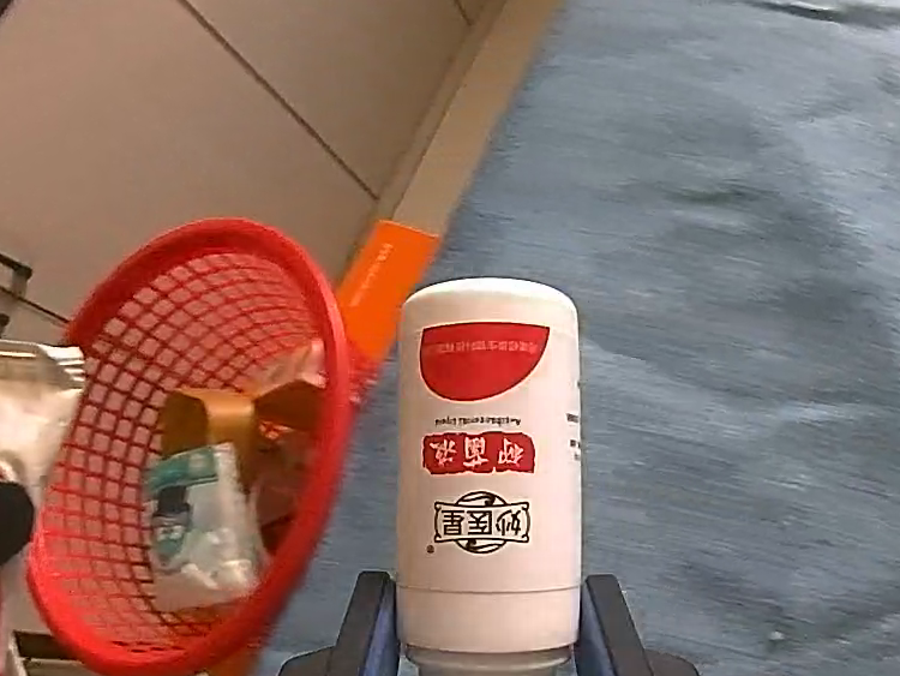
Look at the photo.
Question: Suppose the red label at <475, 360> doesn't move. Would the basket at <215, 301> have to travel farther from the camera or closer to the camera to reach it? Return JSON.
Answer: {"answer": "closer"}

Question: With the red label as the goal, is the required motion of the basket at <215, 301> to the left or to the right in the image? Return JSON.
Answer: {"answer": "right"}

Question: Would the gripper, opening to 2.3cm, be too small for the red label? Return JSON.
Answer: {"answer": false}

